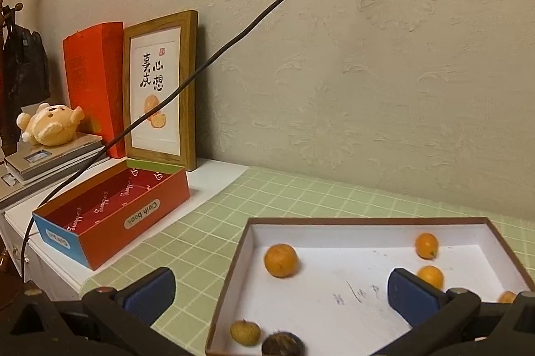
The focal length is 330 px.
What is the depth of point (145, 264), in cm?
40.3
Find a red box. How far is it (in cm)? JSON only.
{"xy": [94, 50], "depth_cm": 68.4}
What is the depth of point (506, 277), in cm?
32.1
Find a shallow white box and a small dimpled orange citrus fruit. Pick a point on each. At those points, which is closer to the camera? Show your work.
Shallow white box: at (333, 304), depth ≈ 33.5 cm
Small dimpled orange citrus fruit: at (280, 259), depth ≈ 36.9 cm
Compare the depths: 33.5 < 36.9
Answer: shallow white box
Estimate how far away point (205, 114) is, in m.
0.72
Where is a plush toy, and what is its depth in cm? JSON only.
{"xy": [52, 125], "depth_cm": 67.9}
